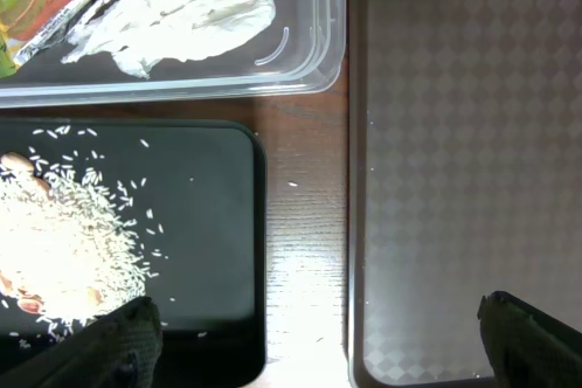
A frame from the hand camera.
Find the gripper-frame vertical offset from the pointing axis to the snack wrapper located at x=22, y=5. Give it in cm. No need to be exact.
Up: 7 cm
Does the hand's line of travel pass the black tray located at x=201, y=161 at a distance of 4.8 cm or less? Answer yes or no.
No
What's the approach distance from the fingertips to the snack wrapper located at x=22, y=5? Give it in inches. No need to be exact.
6 in
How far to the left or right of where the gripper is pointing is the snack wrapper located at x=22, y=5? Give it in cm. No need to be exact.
Left: 16 cm
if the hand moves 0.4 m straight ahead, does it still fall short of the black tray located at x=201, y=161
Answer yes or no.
No
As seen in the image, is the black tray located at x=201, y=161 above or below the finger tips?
Above
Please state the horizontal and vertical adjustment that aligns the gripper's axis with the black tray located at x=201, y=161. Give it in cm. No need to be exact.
Left: 8 cm / down: 3 cm
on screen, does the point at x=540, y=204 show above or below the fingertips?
Above
